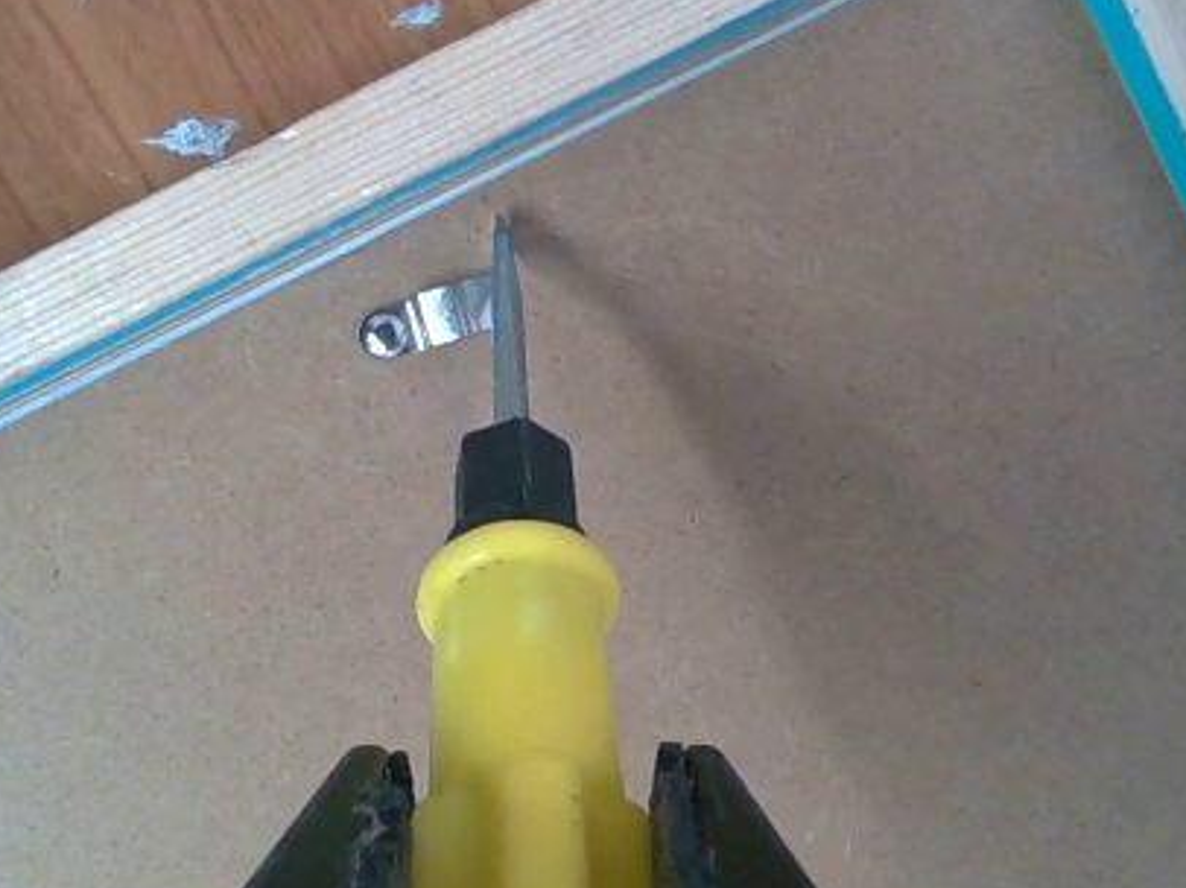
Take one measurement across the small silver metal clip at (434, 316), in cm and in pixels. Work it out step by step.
Physical size ≈ 2.0 cm
Opposite edges: (360, 341), (490, 298)
Size in pixels = √((490 − 360)² + (341 − 298)²) = 137 px
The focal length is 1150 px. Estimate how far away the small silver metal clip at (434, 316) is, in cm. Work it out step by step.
Depth = focal length × physical size / size in pixels = 1150 × 2.0 / 137 = 16.8 cm
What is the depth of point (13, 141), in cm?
17.1
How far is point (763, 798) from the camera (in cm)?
16.8
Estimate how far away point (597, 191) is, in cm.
16.6
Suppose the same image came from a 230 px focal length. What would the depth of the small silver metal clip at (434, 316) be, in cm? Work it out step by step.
Depth = focal length × physical size / size in pixels = 230 × 2.0 / 137 = 3.4 cm
